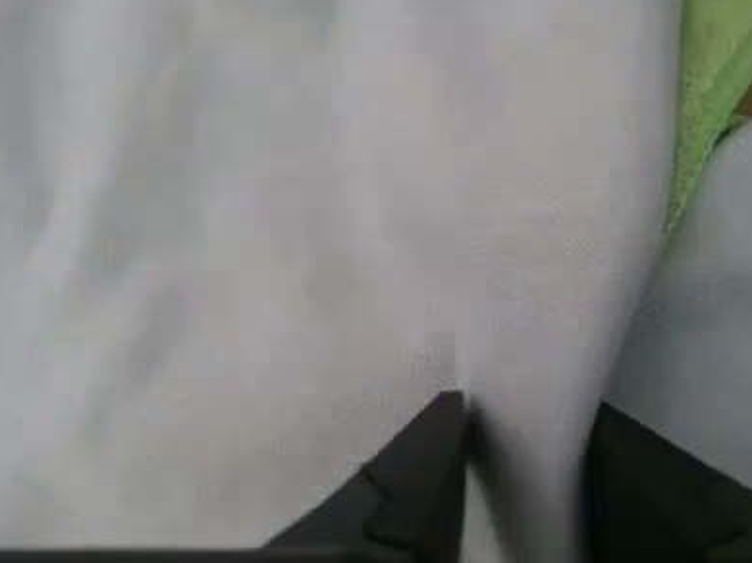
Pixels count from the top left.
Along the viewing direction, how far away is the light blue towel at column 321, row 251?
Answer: 13.1 cm.
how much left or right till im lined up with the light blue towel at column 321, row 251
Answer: Left by 3.9 cm.
